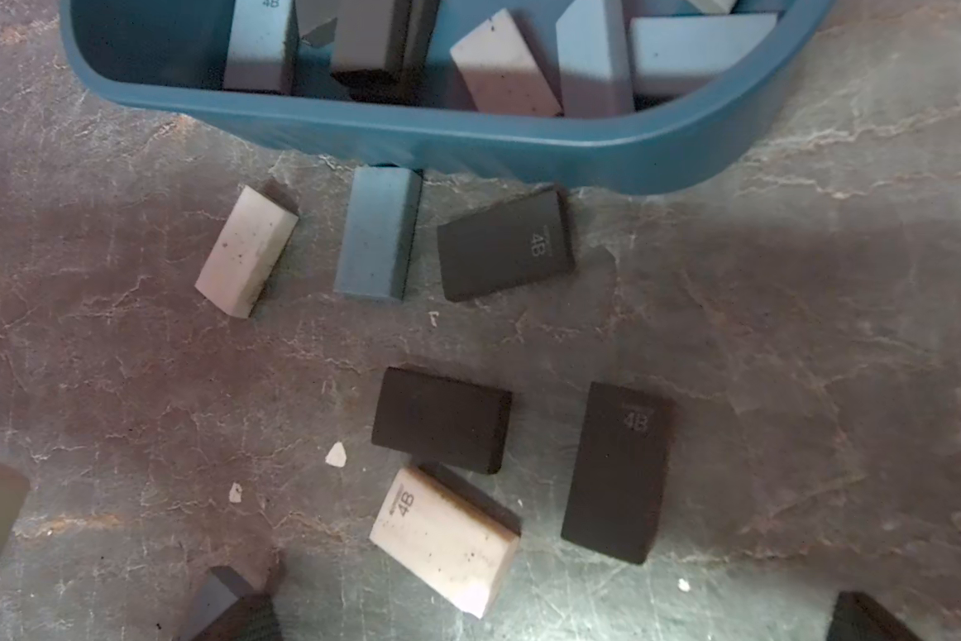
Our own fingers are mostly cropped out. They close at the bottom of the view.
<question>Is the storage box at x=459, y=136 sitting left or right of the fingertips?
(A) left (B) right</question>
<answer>(A) left</answer>
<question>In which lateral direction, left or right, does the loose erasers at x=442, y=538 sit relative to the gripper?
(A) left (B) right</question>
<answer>(A) left</answer>
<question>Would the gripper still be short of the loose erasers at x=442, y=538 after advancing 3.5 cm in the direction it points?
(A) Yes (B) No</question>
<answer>(A) Yes</answer>
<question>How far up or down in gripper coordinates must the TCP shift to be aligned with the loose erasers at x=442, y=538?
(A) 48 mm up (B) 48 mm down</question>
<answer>(B) 48 mm down</answer>
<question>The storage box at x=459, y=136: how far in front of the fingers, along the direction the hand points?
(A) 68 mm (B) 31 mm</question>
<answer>(A) 68 mm</answer>
